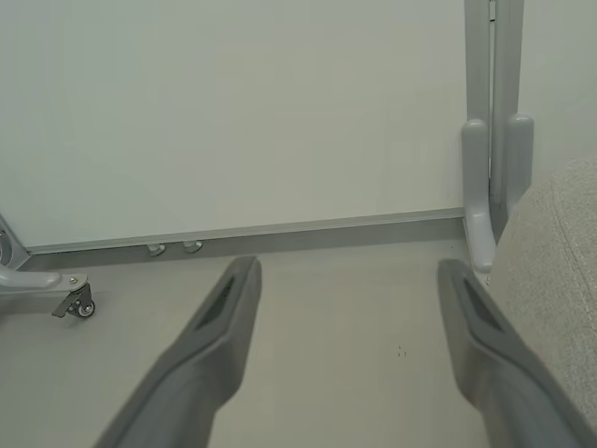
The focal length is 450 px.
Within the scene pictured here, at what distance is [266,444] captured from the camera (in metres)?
0.57

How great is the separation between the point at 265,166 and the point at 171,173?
0.18 metres

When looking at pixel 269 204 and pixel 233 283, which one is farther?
pixel 269 204

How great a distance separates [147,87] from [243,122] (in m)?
0.16

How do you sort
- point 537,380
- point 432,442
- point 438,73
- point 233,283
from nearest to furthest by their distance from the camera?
1. point 537,380
2. point 233,283
3. point 432,442
4. point 438,73

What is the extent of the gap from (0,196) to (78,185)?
19.0 cm

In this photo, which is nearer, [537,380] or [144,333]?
[537,380]

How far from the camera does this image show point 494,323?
0.09 m

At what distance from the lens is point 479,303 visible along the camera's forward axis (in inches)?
3.68

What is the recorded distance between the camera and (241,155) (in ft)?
2.58

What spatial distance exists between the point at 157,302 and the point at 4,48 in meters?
0.50

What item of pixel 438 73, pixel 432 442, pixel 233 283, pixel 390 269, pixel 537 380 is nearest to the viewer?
pixel 537 380

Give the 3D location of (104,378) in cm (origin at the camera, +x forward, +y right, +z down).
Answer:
(73.6, -31.6, 25.3)

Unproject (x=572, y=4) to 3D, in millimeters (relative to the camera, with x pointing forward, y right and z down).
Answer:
(559, 361, -291)

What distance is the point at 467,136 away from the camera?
675 mm

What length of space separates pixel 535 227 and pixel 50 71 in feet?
2.53

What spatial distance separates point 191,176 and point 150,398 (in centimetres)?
78.1

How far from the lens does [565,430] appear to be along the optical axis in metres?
0.06

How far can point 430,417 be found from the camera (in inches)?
21.23

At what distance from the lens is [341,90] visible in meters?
0.69

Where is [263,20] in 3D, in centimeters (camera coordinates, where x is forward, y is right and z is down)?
(65.1, -4.9, -29.4)

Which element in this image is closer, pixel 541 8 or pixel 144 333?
pixel 541 8

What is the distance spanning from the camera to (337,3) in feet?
2.04
